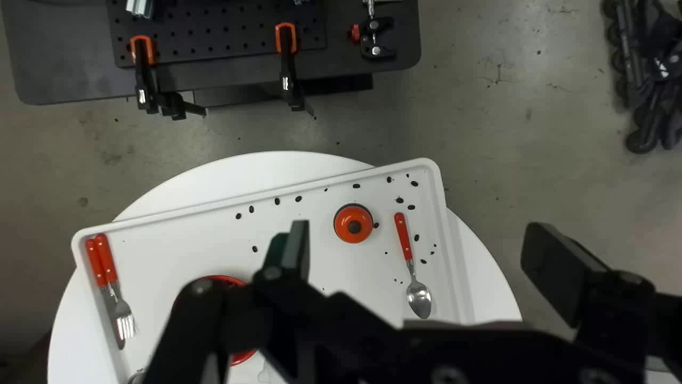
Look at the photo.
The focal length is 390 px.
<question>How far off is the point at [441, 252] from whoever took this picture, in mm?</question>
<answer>711 millimetres, roughly.</answer>
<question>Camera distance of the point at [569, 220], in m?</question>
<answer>Roughly 1.527 metres from the viewpoint.</answer>
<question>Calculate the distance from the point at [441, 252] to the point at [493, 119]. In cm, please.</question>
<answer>I get 95.7 centimetres.</answer>
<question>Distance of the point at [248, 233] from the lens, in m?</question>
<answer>Roughly 0.708 metres from the viewpoint.</answer>
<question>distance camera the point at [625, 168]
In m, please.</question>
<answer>1.496 metres.</answer>
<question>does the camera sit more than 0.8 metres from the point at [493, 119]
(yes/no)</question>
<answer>yes</answer>
